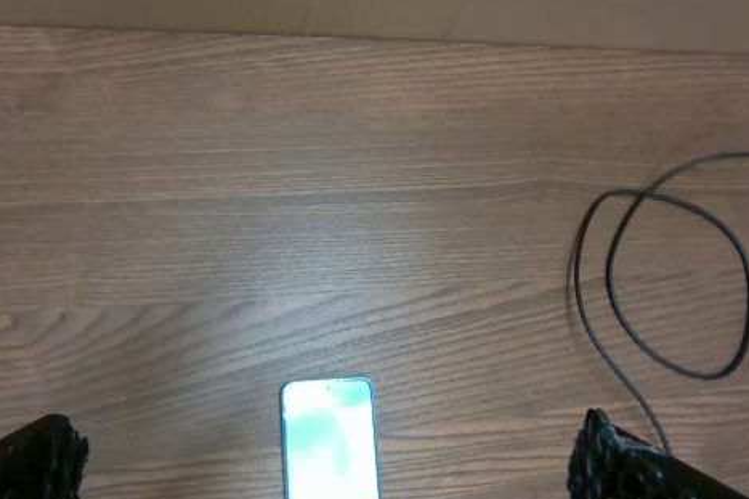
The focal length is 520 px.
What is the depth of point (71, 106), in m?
0.450
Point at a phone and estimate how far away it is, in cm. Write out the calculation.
Location: (329, 443)
Opposite edges: (284, 466), (377, 462)
Apparent span = √((377 − 284)² + (466 − 462)²) = 93 px
Physical span ≈ 7.6 cm
Distance from the camera = focal length × physical span ÷ apparent span = 520 × 7.6 ÷ 93 = 42.5 cm
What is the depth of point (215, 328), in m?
0.432
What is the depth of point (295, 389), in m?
0.427
